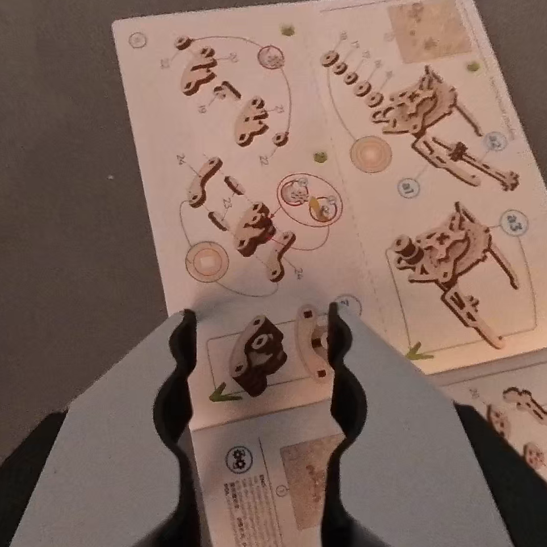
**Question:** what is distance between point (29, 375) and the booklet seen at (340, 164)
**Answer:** approximately 12.4 cm

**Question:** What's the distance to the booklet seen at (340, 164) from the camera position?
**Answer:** approximately 16.5 cm

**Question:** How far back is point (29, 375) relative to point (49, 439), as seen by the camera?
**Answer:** approximately 6.1 cm

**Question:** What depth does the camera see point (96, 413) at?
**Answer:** approximately 8.9 cm

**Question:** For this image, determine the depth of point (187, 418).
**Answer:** approximately 10.6 cm

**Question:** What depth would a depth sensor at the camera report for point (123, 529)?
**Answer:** approximately 6.3 cm

